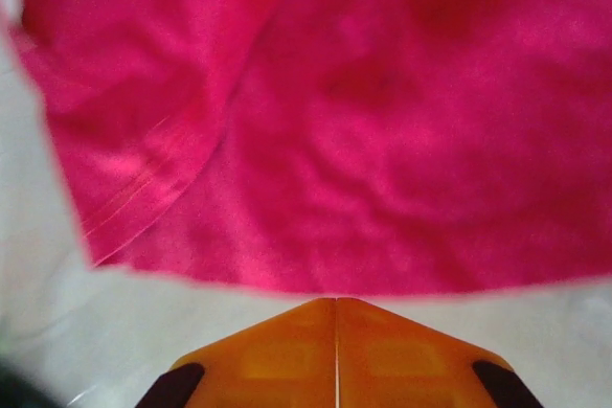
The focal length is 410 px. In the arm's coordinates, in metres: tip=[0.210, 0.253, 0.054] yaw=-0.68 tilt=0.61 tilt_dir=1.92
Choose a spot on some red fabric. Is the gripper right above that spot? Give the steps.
Red fabric: at (363, 103)
Going straight down, the gripper lands at: (404, 259)
Gap right in the image: about -0.013 m
Gap up in the image: about 0.048 m
Image right, in the arm's axes = (cos(yaw), sin(yaw)) = (cos(-0.68), sin(-0.68)) = (0.778, -0.629)
Image up, in the arm's axes = (-sin(yaw), cos(yaw)) = (0.629, 0.778)
Move = gap right * image right + gap up * image up = -0.013 * (0.778, -0.629) + 0.048 * (0.629, 0.778) = (0.020, 0.046) m
New position = tip + move = (0.210, 0.253) + (0.020, 0.046) = (0.230, 0.299) m
Length of the move = sqrt(0.020^2 + 0.046^2) = 0.050 m
Lined up (within 0.02 m)? 0.050 >= 0.02, so no
